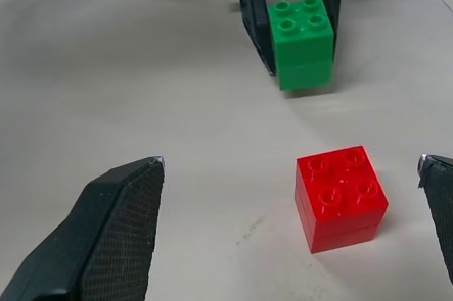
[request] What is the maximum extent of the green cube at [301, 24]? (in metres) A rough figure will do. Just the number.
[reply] 0.05
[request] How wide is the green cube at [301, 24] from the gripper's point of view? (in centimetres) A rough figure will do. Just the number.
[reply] 3
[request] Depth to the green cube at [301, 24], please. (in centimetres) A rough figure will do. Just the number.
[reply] 21
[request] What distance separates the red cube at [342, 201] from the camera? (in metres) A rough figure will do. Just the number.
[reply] 0.16
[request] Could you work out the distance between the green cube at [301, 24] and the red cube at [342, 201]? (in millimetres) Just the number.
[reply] 97
